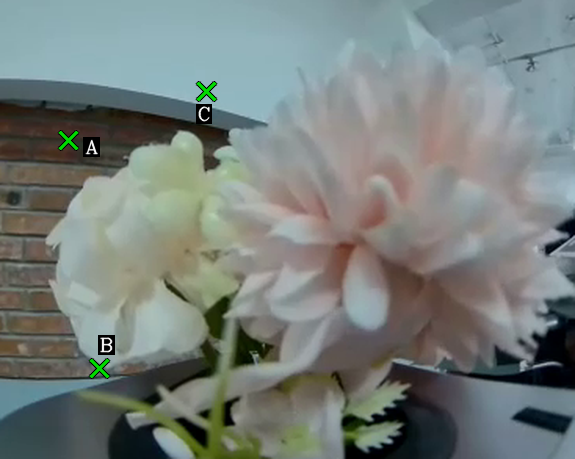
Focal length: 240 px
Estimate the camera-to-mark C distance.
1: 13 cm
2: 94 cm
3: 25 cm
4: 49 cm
4

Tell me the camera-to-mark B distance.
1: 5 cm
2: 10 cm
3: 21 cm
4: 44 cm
4

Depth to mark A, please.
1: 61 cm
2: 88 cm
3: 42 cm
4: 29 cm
3

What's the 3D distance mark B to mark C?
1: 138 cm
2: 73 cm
2

